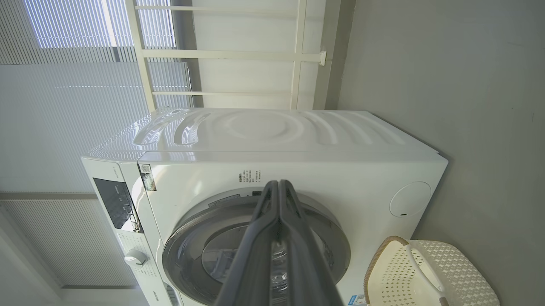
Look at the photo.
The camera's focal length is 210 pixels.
Along the viewing direction, how far away is point (460, 89)? 346 mm.
Quick one: depth of point (478, 62)? 313 mm.
Need depth of point (474, 87) from the camera. 320 mm.
I want to know how far point (454, 74) is from the camera. 356 mm.
Give the 3D distance separating point (454, 74) and point (460, 89). 31 mm.
distance from camera to point (478, 71)? 312 mm.
How far is point (474, 87) located from point (478, 62)? 40 mm.
In three-dimensional space, how far apart are point (478, 71) and point (468, 103)? 50 mm.
